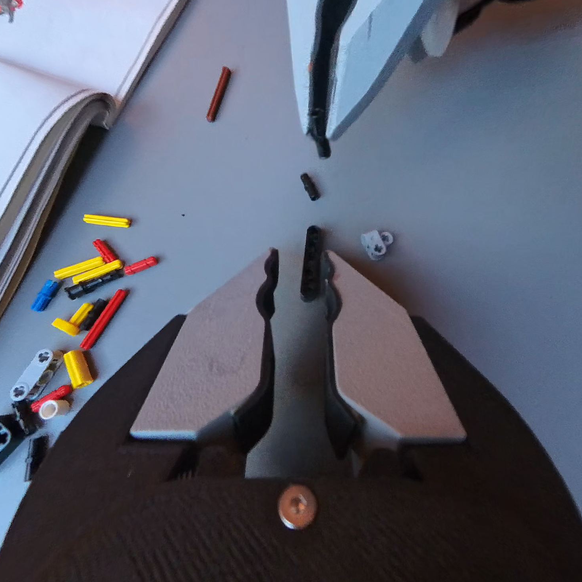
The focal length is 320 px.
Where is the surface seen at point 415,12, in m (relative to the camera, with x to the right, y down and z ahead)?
(0.035, -0.078, 0.086)

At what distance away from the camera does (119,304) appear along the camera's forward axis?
0.158 m

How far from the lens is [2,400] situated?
149 millimetres

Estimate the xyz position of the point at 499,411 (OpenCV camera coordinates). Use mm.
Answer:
(45, 26, 67)

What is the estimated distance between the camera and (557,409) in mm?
143

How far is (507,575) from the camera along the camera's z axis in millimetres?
43

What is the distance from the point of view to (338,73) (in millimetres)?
95

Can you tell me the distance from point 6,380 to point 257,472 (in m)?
0.121

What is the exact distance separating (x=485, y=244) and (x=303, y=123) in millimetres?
121

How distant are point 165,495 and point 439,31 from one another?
0.543 feet

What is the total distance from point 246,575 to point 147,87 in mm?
242

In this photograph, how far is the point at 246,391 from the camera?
0.073 metres

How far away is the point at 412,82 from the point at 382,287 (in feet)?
0.460

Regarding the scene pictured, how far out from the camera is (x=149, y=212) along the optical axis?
176 mm

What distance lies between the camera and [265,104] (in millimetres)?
196

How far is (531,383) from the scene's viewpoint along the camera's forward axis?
147 mm

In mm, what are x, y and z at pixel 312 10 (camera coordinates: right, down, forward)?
(7, -86, 96)

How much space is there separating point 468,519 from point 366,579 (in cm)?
1.8
